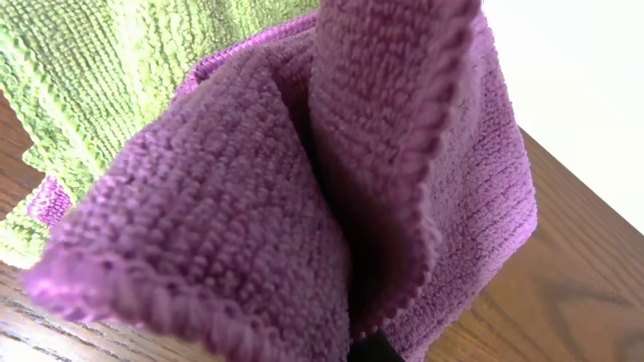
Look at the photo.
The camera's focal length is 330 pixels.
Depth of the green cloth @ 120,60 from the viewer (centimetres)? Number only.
16.4

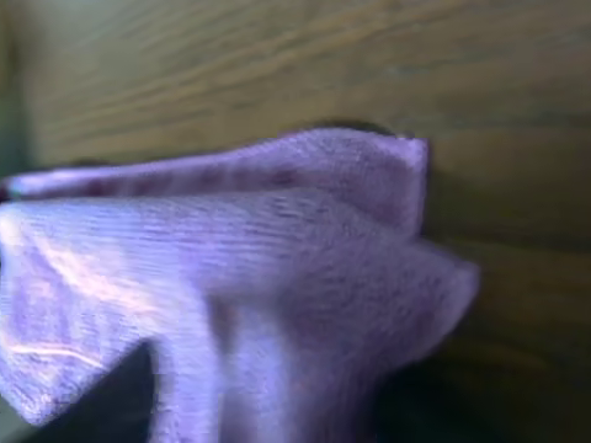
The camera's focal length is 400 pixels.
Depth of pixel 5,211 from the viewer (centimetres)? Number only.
19.1

